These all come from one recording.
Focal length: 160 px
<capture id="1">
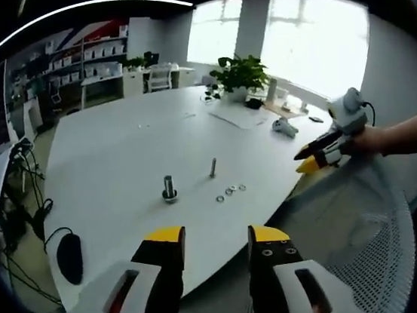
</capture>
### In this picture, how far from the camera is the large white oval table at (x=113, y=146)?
approx. 522 mm

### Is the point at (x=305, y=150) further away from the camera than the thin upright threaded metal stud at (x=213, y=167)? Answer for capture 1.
nope

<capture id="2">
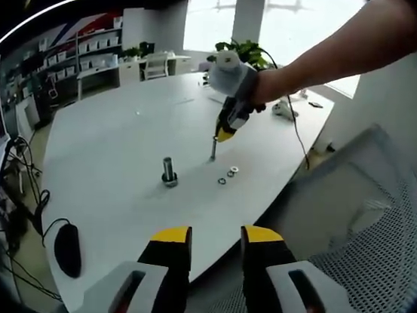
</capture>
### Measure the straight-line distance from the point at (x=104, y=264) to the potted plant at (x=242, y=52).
approx. 1234 mm

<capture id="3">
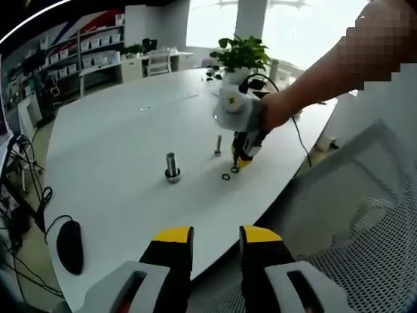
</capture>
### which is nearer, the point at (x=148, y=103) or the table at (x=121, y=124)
the table at (x=121, y=124)

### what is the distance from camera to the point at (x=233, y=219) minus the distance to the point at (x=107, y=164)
approx. -82 mm

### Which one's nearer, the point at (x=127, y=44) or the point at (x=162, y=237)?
the point at (x=162, y=237)

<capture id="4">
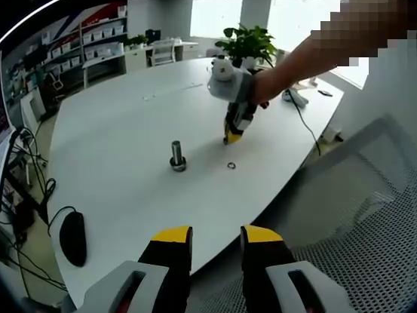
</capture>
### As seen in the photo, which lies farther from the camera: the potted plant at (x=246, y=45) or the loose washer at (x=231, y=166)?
the potted plant

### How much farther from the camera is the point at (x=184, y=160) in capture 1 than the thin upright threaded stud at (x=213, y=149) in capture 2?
80 mm

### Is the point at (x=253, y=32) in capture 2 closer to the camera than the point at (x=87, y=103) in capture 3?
nope

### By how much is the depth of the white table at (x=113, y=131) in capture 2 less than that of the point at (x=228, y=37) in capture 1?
2320 mm

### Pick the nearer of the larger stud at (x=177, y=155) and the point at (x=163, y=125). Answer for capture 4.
the larger stud at (x=177, y=155)

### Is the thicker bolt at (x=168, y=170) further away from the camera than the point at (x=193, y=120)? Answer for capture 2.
nope

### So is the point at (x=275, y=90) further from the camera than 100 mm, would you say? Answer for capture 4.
yep

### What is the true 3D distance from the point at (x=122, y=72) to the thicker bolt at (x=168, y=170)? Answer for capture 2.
approx. 3483 mm

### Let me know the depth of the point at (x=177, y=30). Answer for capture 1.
approx. 4071 mm

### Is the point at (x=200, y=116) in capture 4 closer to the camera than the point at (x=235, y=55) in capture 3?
yep

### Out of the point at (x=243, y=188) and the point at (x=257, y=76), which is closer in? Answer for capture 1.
the point at (x=243, y=188)

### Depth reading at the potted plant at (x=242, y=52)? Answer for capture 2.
approx. 912 mm

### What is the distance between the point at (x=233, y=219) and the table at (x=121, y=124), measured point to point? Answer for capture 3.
approx. 513 mm

